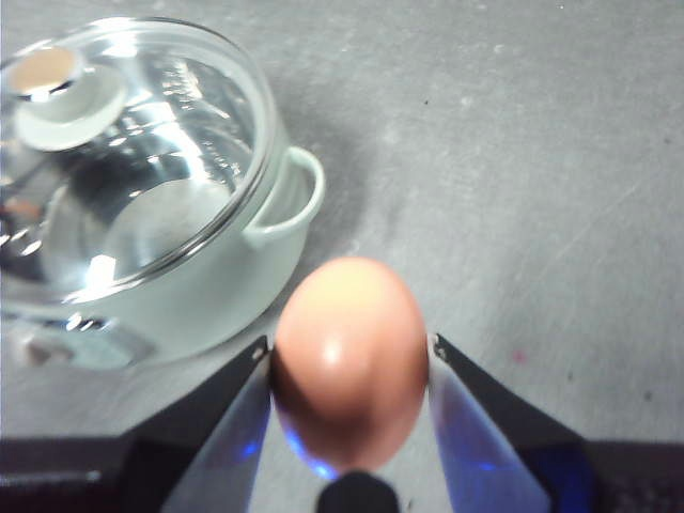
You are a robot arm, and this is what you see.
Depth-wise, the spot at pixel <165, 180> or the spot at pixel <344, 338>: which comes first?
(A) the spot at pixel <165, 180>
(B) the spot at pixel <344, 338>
(B)
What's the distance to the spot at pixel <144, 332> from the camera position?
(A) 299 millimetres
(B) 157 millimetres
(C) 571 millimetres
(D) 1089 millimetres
(A)
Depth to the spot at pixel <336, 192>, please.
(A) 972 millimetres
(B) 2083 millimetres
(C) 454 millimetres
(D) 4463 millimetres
(C)
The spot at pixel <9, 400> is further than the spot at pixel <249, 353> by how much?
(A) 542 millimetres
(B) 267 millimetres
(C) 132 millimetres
(B)
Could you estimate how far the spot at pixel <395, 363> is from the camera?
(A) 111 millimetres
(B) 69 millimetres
(A)
